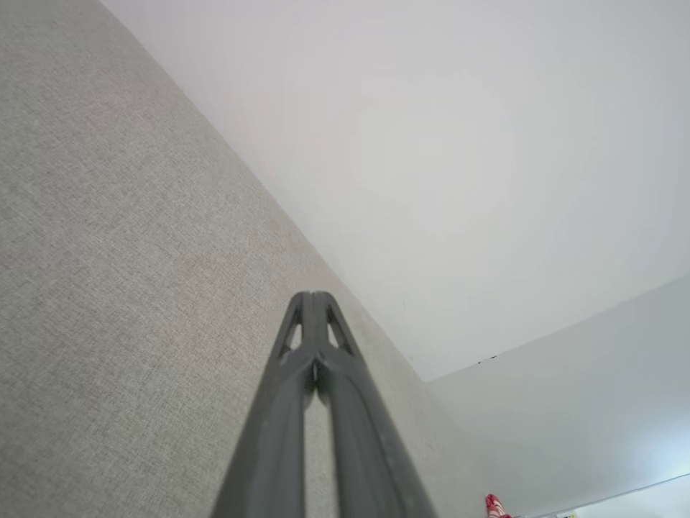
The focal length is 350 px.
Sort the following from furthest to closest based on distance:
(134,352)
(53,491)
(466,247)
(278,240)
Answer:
1. (466,247)
2. (278,240)
3. (134,352)
4. (53,491)

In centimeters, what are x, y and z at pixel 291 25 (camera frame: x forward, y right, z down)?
(50.0, -7.8, -34.5)

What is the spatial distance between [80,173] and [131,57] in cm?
20.9

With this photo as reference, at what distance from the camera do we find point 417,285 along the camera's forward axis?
0.759 metres

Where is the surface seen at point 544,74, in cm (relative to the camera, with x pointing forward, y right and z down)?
(52.7, 29.3, -27.2)

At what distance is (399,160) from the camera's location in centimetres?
61.3

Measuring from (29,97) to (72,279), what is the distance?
0.440 ft

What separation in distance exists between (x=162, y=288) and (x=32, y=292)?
7.2 cm

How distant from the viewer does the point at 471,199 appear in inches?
25.68

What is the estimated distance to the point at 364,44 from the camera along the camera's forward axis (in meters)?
0.512

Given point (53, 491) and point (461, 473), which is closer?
point (53, 491)

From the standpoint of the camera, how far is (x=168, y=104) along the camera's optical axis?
1.141 ft

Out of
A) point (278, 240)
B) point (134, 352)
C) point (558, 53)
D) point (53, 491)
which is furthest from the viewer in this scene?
point (558, 53)

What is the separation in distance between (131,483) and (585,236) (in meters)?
0.790

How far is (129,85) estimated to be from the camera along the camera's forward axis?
1.001 feet

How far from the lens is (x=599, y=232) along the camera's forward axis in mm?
694

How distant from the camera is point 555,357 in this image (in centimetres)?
87.3

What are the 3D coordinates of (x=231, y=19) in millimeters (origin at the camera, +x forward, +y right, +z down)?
(493, -168, -356)

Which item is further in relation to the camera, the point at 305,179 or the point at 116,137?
the point at 305,179

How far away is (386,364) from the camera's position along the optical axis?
0.473 m

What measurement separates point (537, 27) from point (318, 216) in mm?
435

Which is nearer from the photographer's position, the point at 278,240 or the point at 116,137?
the point at 116,137

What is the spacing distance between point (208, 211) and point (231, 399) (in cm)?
16.1
